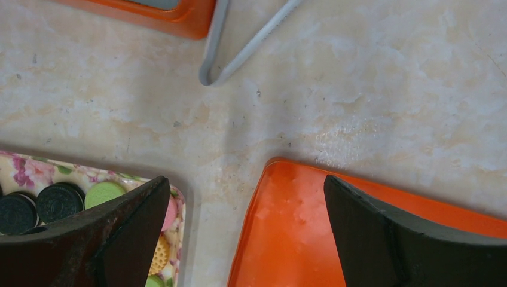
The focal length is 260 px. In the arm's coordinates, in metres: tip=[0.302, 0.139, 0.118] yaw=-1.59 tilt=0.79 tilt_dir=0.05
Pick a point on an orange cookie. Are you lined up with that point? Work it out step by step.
Orange cookie: pixel (161, 256)
Spot straight below the gripper: (256, 157)
Offset right in the picture ≈ -0.096 m
Offset up in the picture ≈ -0.101 m
Picture right, in the arm's axes = (cos(yaw), sin(yaw)) = (cos(-1.59), sin(-1.59)) = (-0.019, -1.000)
Picture up, in the arm's axes = (-sin(yaw), cos(yaw)) = (1.000, -0.019)
Move = offset right * picture right + offset up * picture up = -0.096 * (-0.019, -1.000) + (-0.101) * (1.000, -0.019) = (-0.099, 0.098) m
Target = tip + move = (0.302, 0.139) + (-0.099, 0.098) = (0.203, 0.237) m
Length of the move = sqrt((-0.099)^2 + 0.098^2) = 0.139 m
Lined up (within 0.02 m)? 0.139 >= 0.02, so no
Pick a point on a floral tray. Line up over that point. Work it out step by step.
Floral tray: pixel (28, 173)
Spot straight below the gripper: (256, 157)
Offset right in the picture ≈ -0.237 m
Offset up in the picture ≈ -0.019 m
Picture right, in the arm's axes = (cos(yaw), sin(yaw)) = (cos(-1.59), sin(-1.59)) = (-0.019, -1.000)
Picture up, in the arm's axes = (-sin(yaw), cos(yaw)) = (1.000, -0.019)
Move = offset right * picture right + offset up * picture up = -0.237 * (-0.019, -1.000) + (-0.019) * (1.000, -0.019) = (-0.014, 0.237) m
Target = tip + move = (0.302, 0.139) + (-0.014, 0.237) = (0.288, 0.376) m
Length of the move = sqrt((-0.014)^2 + 0.237^2) = 0.237 m
Lined up to begin with (within 0.02 m)? 0.237 >= 0.02, so no
